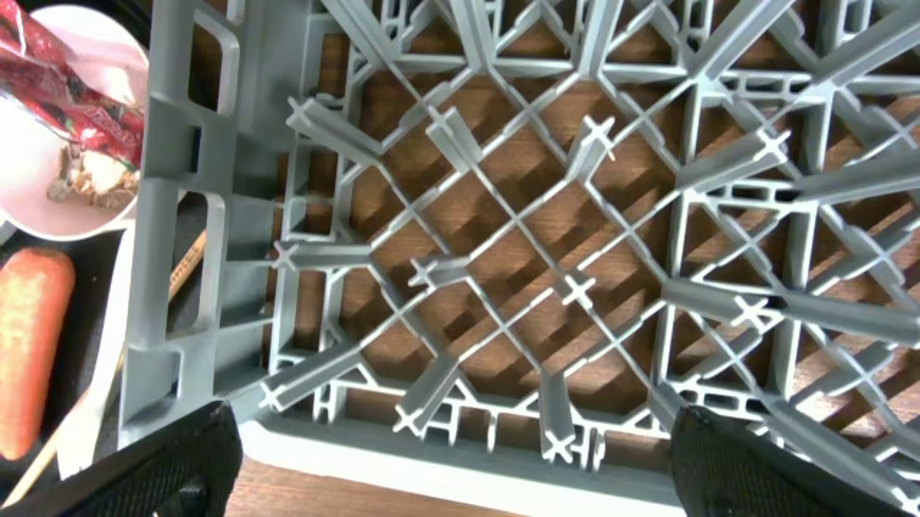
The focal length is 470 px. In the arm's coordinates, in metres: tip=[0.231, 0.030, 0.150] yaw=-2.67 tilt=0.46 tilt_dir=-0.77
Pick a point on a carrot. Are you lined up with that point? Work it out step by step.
Carrot: at (36, 273)
Where the gripper would land: (501, 329)
Error right in the image ≈ -0.272 m
Error up in the image ≈ 0.024 m
Image right, in the arm's axes = (cos(yaw), sin(yaw)) = (cos(-2.67), sin(-2.67)) = (-0.891, -0.454)
Image up, in the arm's axes = (-sin(yaw), cos(yaw)) = (0.454, -0.891)
Move = error right × image right + error up × image up = -0.272 × (-0.891, -0.454) + 0.024 × (0.454, -0.891) = (0.253, 0.102) m
Goal = tip + move = (0.231, 0.030) + (0.253, 0.102) = (0.484, 0.132) m
Distance to move = √(0.253² + 0.102²) = 0.273 m
Lined up (within 0.02 m)? 0.273 ≥ 0.02, so no
